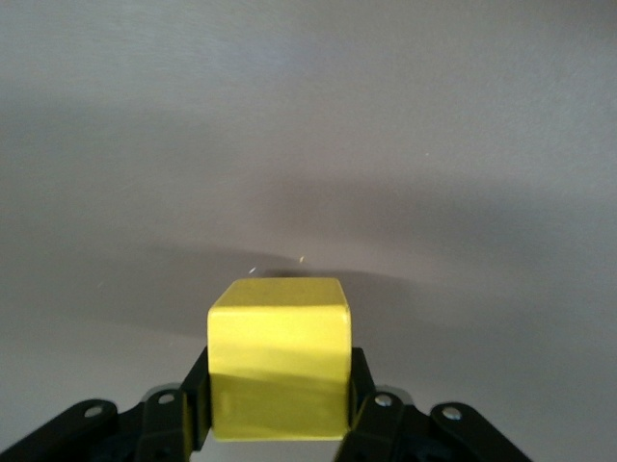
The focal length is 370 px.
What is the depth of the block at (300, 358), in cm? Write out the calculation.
Physical size ≈ 5.0 cm
Endpoints: (208, 359), (350, 358)
Apparent size = √((350 − 208)² + (359 − 358)²) = 142 px
Distance from the camera = focal length × physical size ÷ apparent size = 370 × 5.0 ÷ 142 = 13.0 cm
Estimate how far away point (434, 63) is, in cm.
16.7
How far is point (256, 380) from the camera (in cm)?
13.2
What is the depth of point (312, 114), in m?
0.175
